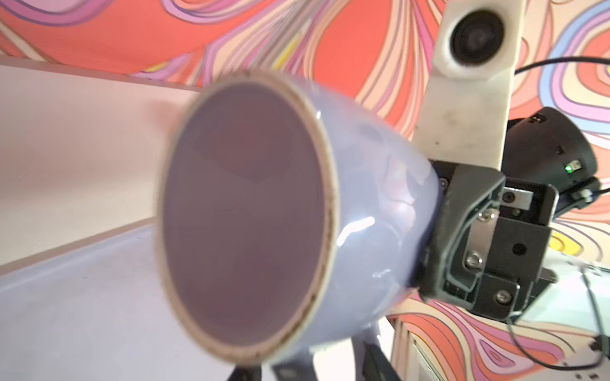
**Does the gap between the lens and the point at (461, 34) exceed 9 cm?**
yes

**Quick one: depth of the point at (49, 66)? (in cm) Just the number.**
40.8

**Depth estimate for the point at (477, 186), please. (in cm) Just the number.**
11.5

